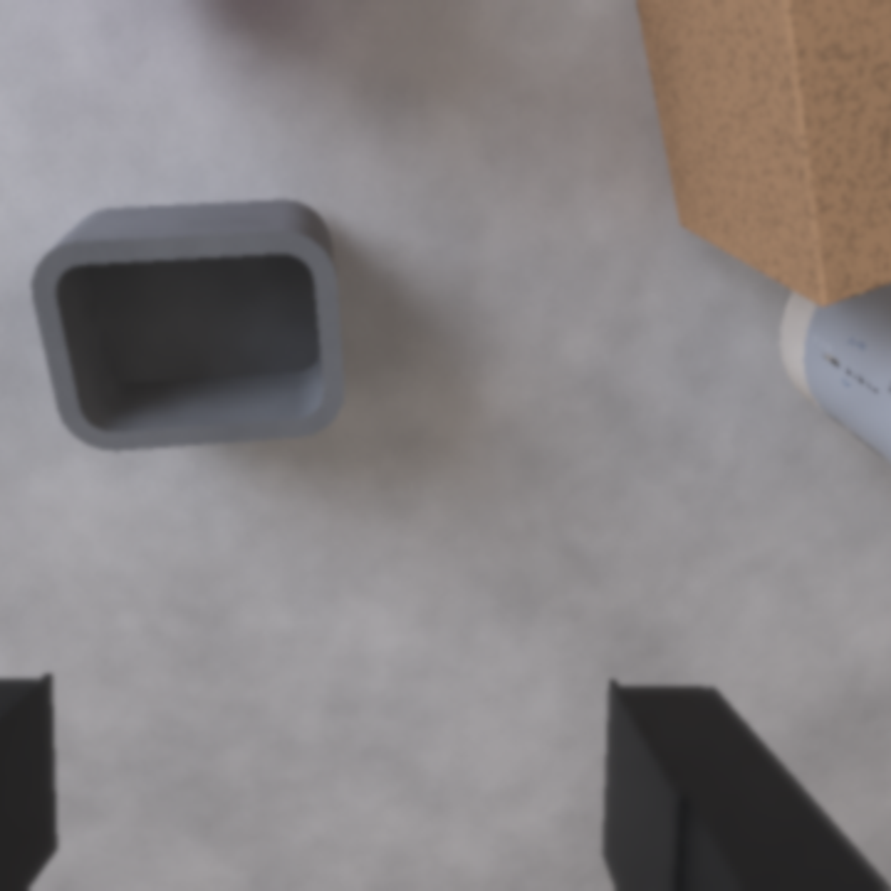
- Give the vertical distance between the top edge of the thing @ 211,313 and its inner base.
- roughly 1.3 inches
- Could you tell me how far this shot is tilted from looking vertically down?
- roughly 27 degrees
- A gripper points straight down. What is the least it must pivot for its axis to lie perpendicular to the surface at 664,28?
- roughly 90 degrees
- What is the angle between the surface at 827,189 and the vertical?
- roughly 90 degrees
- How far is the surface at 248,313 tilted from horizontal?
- roughly 0 degrees
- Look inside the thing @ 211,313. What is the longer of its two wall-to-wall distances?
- roughly 2.4 inches
